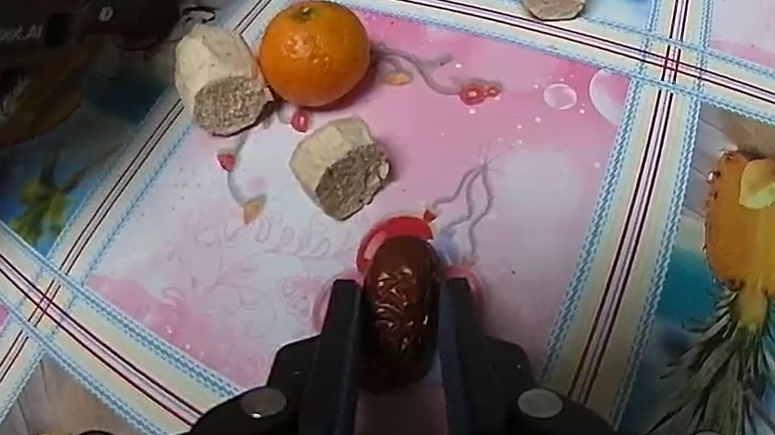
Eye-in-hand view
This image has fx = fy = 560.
Quick check: width of the orange seen at column 312, row 52, in millimetres? Roughly is fine. Answer in JSON. -> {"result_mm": 31}
What distance is the orange seen at column 312, row 52 from the camera at, in millimetres? Roughly is fine. Answer in JSON. -> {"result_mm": 150}
